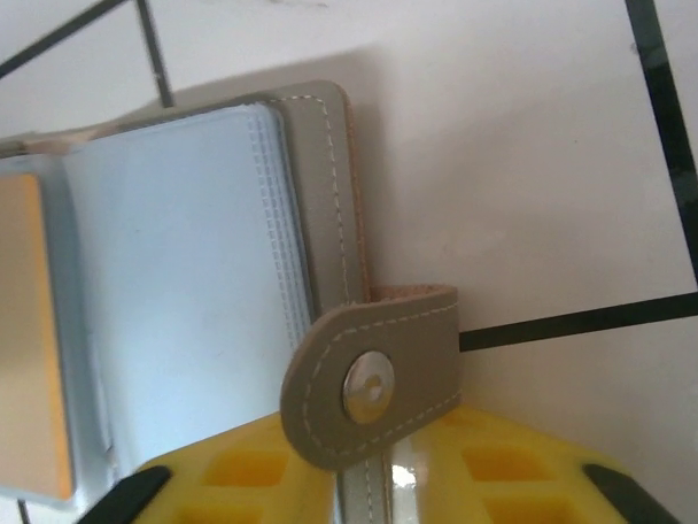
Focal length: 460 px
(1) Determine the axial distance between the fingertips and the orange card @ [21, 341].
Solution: 3 cm.
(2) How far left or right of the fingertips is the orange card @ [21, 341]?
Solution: Left by 9 cm.
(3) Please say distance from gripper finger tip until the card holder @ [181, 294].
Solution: 5 cm.
